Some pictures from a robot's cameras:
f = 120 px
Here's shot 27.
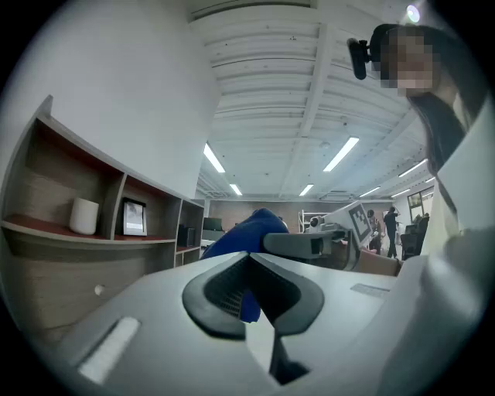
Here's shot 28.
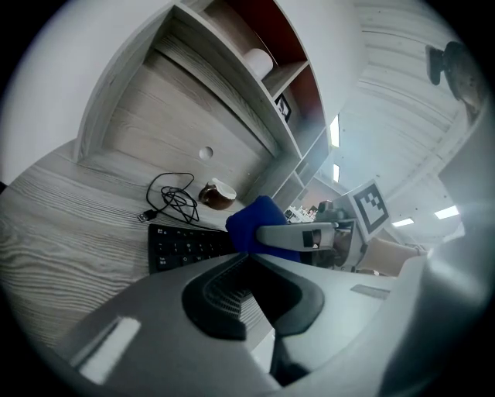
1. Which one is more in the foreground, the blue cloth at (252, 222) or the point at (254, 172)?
The blue cloth at (252, 222).
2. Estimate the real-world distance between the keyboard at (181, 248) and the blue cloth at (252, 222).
10.3 centimeters.
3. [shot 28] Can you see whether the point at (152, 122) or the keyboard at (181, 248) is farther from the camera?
The point at (152, 122).
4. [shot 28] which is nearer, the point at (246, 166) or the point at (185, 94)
The point at (185, 94).
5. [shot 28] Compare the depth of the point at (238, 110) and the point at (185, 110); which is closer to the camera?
The point at (185, 110).
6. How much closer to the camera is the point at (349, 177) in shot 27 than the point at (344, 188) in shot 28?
81.5 centimeters.
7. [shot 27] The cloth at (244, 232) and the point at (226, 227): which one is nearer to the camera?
The cloth at (244, 232).
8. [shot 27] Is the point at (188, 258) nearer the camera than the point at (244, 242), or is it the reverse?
The point at (244, 242).
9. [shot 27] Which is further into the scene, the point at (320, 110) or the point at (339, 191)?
The point at (339, 191).
